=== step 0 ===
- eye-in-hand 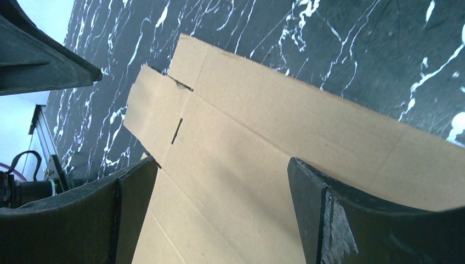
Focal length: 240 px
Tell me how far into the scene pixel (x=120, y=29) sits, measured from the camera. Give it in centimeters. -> 36.5
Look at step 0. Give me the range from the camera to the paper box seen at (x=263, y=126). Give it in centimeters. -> 18.4
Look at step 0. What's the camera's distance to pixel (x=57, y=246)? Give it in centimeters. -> 6.5
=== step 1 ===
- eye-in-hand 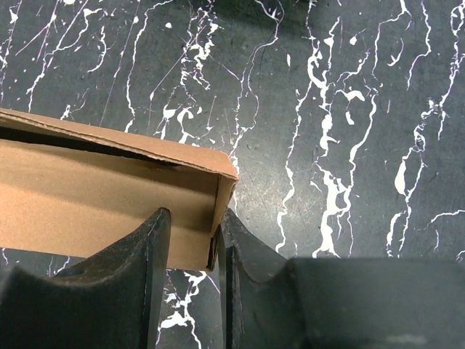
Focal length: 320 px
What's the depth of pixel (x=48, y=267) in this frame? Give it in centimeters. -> 22.1
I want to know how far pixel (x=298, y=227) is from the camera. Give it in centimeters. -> 25.0
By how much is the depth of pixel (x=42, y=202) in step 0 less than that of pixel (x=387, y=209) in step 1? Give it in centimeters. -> 18.6
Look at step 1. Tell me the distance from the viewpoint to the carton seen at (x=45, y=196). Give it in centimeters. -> 14.6
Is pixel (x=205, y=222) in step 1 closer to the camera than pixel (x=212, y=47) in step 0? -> yes
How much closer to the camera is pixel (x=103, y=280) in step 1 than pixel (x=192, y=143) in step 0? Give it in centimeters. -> 17.5
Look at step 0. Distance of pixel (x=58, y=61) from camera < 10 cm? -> no
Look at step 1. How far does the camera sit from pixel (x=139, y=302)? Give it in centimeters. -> 8.5
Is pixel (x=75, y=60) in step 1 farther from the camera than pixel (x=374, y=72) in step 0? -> yes
